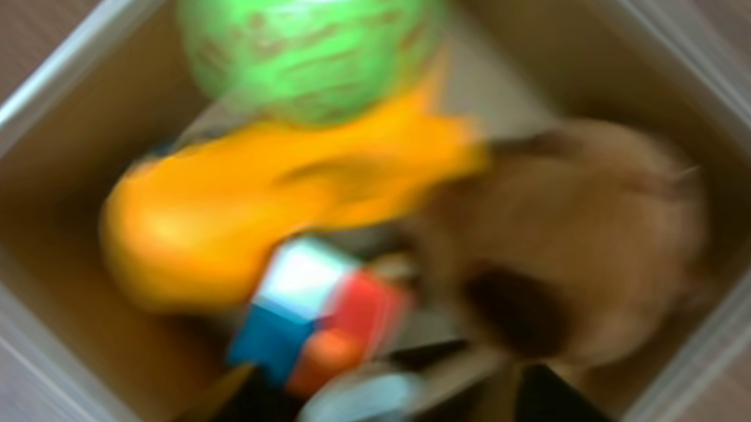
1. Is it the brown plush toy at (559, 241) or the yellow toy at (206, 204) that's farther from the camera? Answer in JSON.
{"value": "yellow toy"}
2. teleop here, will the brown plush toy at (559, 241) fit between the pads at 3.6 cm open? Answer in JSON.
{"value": false}
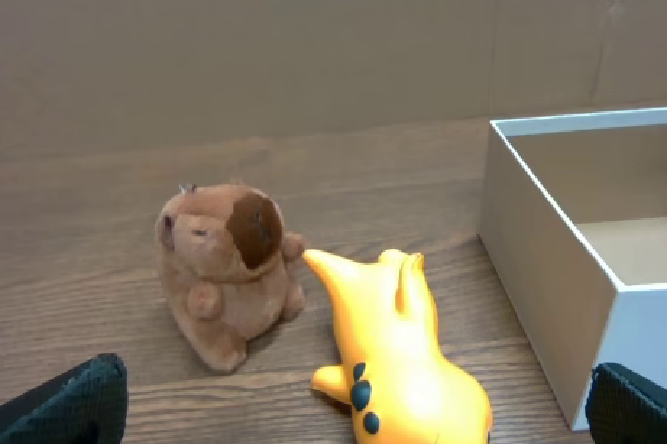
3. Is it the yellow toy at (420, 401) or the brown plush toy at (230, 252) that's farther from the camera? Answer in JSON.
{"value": "brown plush toy"}
